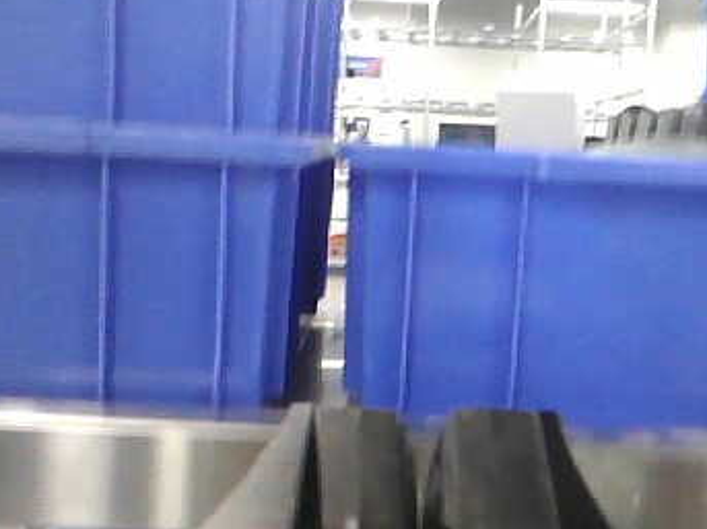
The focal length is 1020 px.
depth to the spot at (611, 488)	20.7 inches
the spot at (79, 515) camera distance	21.6 inches
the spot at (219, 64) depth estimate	22.2 inches
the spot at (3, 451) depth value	21.3 inches
